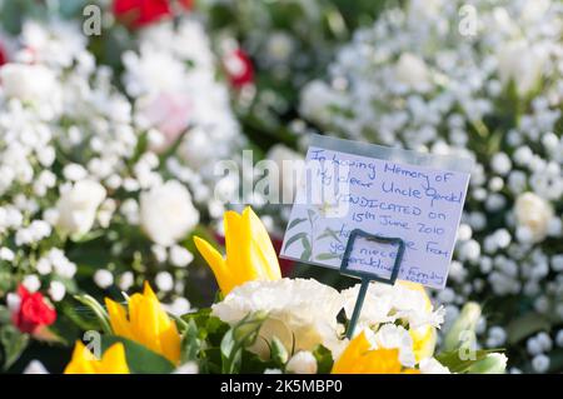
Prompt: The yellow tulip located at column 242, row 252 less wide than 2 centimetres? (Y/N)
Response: N

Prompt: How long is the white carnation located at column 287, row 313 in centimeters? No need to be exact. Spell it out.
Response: seven centimetres

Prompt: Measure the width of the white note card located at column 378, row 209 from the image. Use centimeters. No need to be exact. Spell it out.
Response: ten centimetres

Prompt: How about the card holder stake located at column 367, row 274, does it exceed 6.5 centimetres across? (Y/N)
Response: N

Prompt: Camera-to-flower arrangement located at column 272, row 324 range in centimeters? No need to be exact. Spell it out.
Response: eighty-five centimetres

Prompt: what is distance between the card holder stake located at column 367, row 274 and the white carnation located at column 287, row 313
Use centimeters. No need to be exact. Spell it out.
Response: seven centimetres

